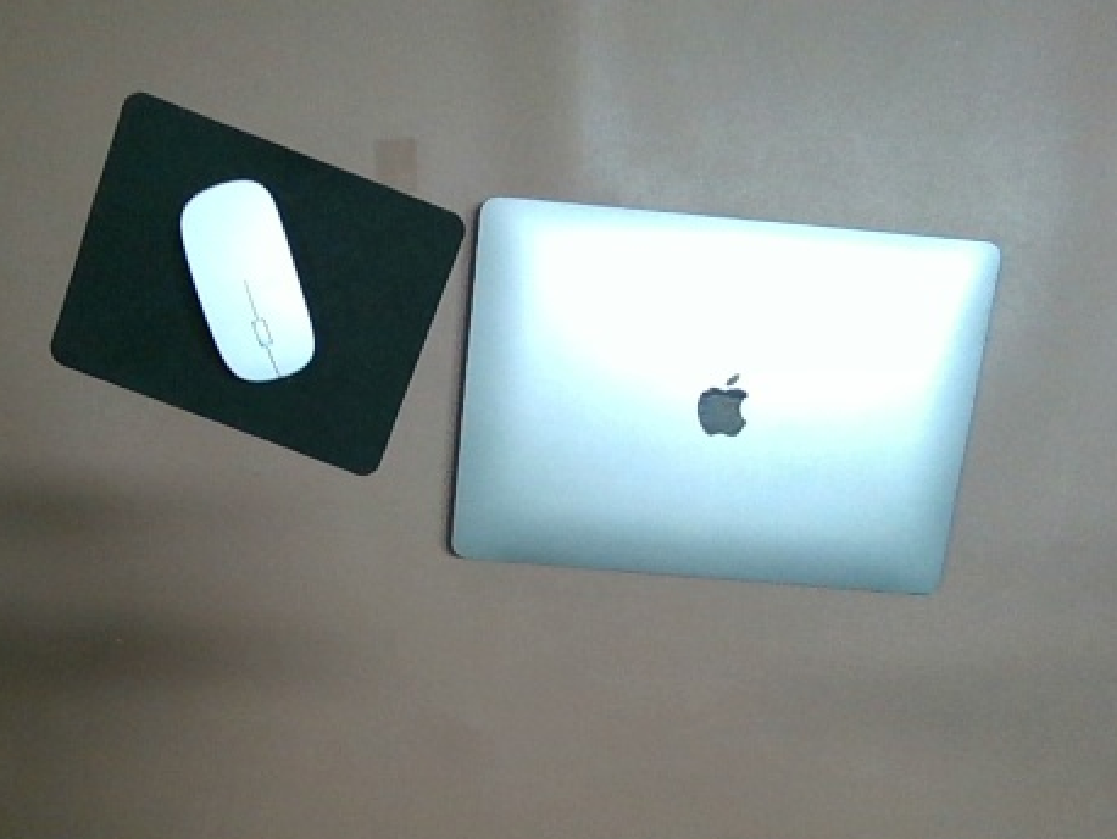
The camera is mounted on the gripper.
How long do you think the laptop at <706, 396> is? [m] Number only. 0.300
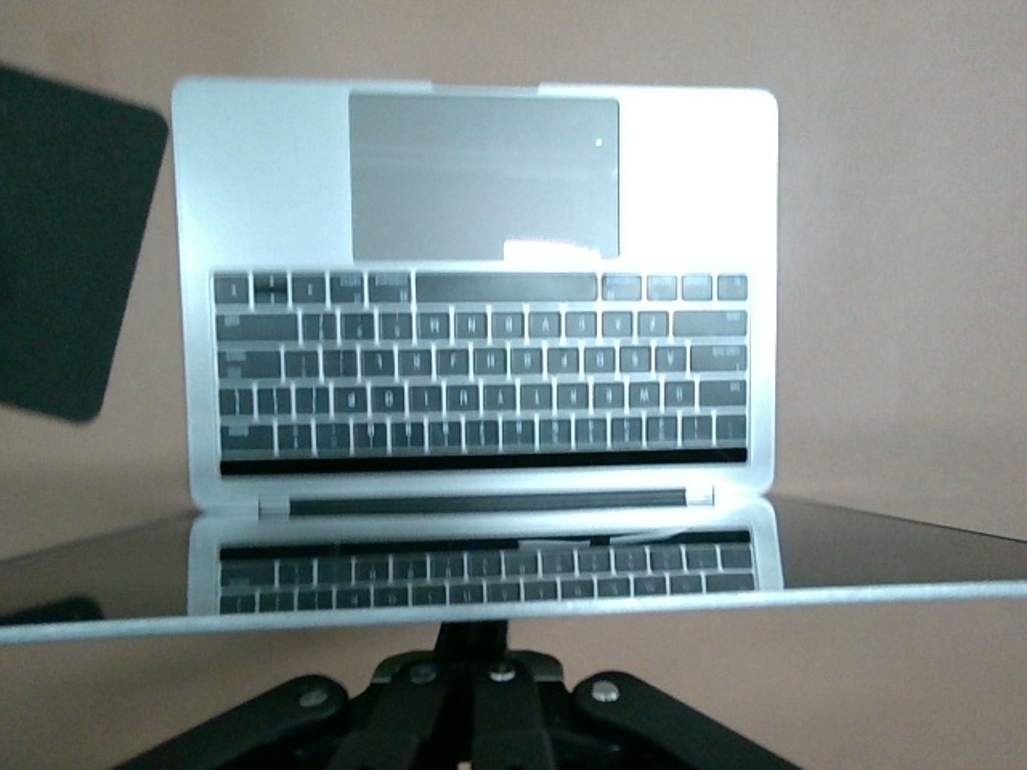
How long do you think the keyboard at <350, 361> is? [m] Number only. 0.270
